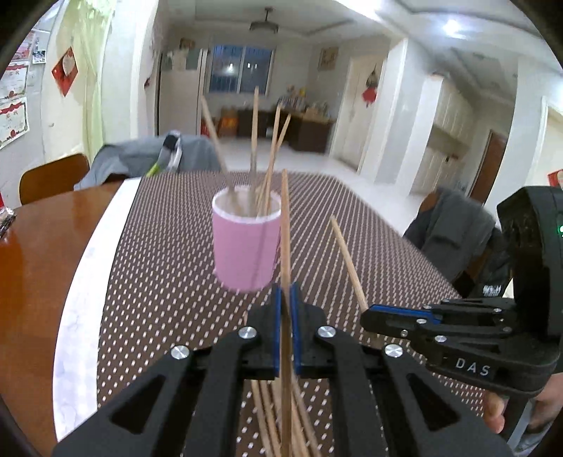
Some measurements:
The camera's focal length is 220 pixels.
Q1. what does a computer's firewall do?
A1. blocks unwanted network traffic

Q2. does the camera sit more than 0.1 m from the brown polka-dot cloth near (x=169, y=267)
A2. Yes

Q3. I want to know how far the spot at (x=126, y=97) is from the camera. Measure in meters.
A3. 1.38

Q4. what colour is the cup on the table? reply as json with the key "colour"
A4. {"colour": "pink"}

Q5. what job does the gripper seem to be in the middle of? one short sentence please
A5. it seems to be picking up thin sticks and putting them in a cup.

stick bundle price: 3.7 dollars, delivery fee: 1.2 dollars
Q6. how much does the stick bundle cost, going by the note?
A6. 3.7 dollars

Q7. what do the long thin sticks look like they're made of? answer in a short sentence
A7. they look like they're made of wood.

